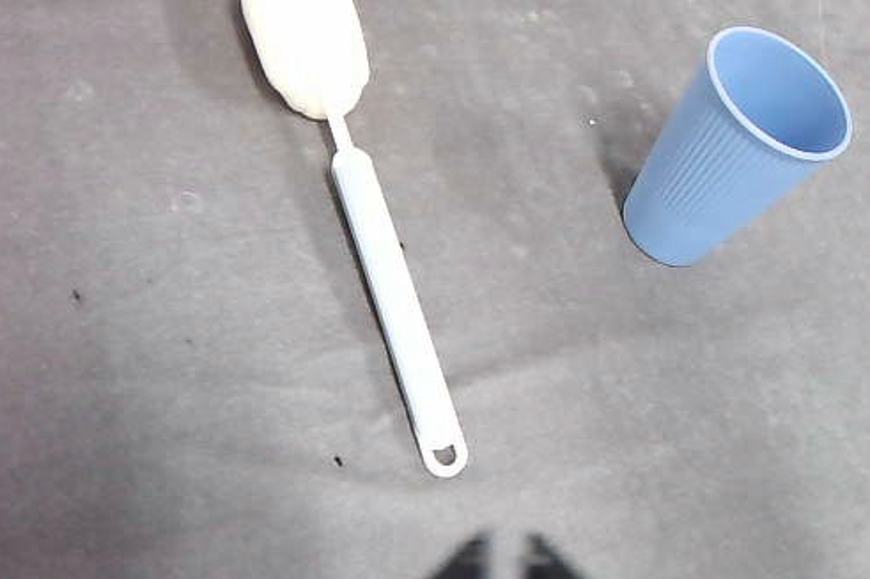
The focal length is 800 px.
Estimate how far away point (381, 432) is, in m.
0.349
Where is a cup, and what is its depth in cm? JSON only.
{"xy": [727, 135], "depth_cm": 37.4}
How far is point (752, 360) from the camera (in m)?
0.452
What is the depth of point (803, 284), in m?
0.497
